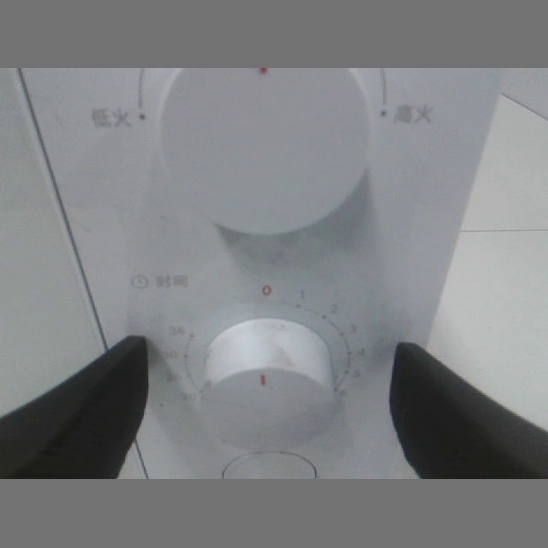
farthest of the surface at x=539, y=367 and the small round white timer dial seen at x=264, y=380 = the surface at x=539, y=367
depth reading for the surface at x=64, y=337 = 4.7 inches
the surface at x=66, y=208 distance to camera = 3.8 inches
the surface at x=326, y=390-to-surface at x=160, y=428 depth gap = 1.3 inches
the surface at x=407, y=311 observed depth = 4.6 inches
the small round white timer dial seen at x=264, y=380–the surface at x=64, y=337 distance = 2.3 inches
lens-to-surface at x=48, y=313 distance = 4.5 inches
